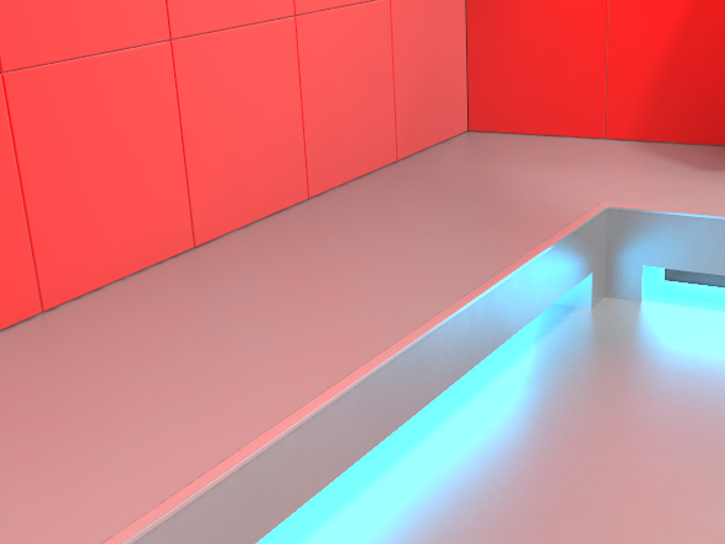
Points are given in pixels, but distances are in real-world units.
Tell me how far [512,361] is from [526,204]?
0.54m

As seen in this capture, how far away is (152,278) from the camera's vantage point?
2.49m

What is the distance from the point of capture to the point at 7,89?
216cm

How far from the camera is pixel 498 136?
3.78 m

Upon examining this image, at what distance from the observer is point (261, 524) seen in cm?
168

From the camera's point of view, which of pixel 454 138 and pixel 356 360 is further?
pixel 454 138

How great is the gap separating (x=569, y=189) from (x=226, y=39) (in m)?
1.02

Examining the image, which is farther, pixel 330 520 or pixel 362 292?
pixel 362 292

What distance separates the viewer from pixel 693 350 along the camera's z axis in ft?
8.37

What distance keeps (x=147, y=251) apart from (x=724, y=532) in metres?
1.42

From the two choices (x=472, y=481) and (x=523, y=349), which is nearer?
(x=472, y=481)

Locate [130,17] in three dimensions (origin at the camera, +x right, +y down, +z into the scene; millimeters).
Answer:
(-511, -557, 2426)

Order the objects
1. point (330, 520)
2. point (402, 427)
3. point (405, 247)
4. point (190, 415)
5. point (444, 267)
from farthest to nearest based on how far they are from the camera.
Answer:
point (405, 247) → point (444, 267) → point (402, 427) → point (330, 520) → point (190, 415)

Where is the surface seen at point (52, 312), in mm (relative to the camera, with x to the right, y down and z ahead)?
(-660, 86, 2302)

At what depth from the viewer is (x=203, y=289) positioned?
7.85 feet

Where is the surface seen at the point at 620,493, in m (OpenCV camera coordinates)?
(0.47, 0.40, 1.95)

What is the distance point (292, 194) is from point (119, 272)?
2.26 feet

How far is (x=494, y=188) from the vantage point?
310 cm

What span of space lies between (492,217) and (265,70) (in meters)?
0.70

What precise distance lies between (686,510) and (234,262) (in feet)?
3.90

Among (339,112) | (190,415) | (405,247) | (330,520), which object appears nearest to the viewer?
(190,415)

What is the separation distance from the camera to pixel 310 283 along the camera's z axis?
7.85 feet

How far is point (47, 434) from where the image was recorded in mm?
1738
